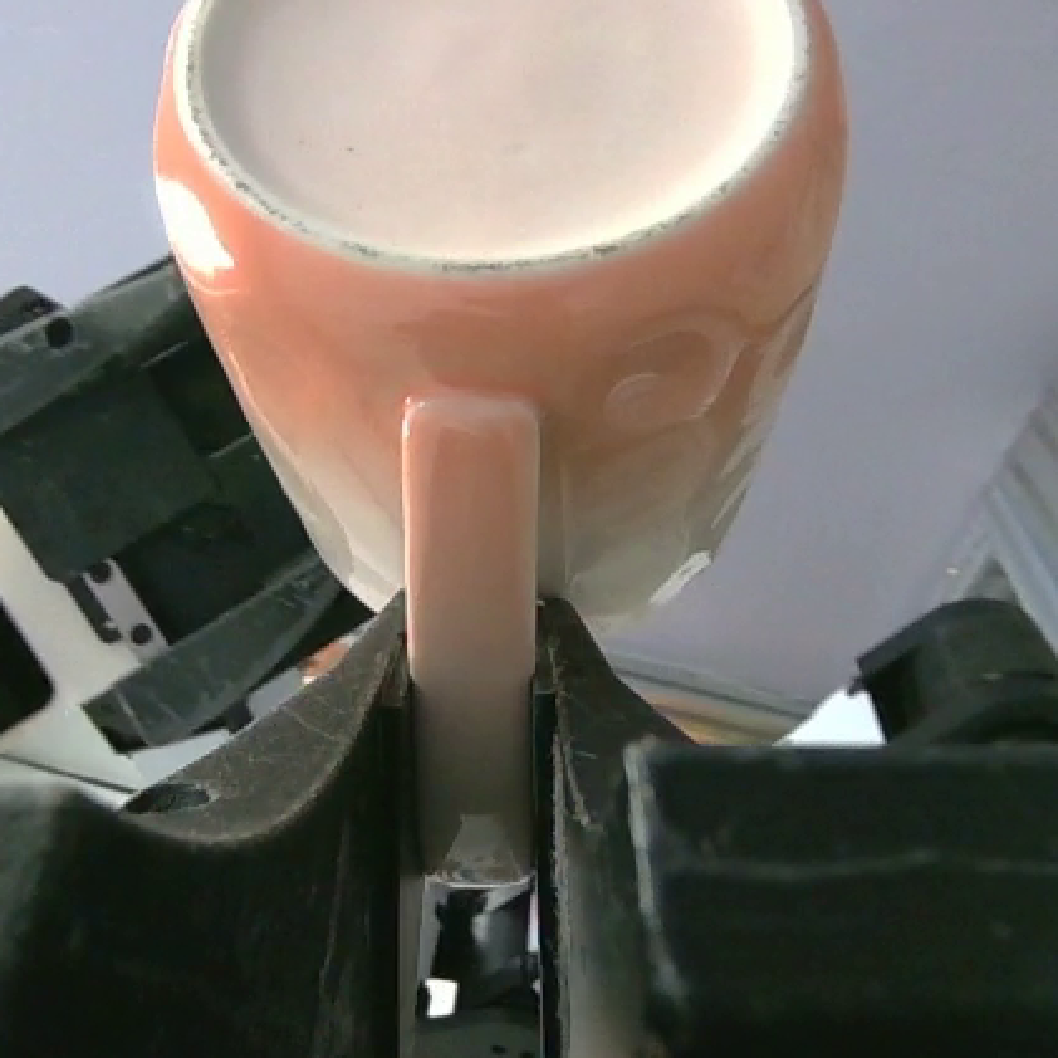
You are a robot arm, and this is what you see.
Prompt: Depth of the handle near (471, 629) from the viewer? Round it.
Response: 0.11 m

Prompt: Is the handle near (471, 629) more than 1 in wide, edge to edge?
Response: no

